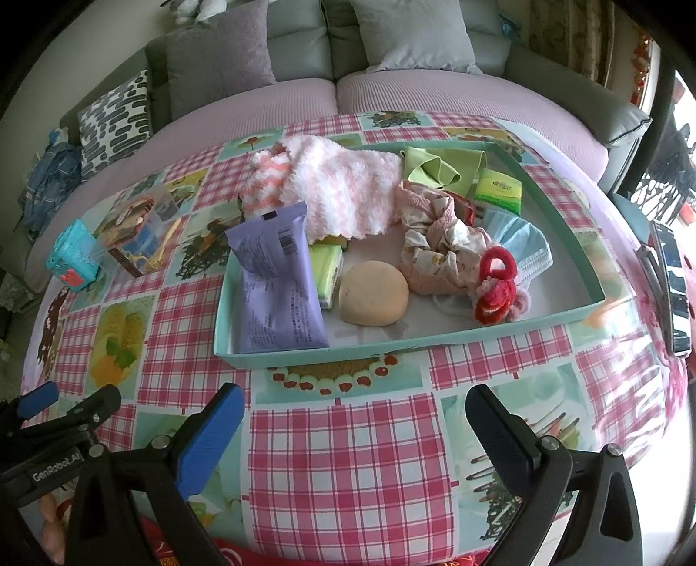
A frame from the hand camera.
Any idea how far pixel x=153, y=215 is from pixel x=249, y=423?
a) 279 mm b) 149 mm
a
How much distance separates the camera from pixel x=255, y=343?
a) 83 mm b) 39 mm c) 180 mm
c
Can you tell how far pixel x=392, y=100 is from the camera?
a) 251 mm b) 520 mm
b
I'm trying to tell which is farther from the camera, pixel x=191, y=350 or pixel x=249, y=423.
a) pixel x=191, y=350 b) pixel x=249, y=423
a
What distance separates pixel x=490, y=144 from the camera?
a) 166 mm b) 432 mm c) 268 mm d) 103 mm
c
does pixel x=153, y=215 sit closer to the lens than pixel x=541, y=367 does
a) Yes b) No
b
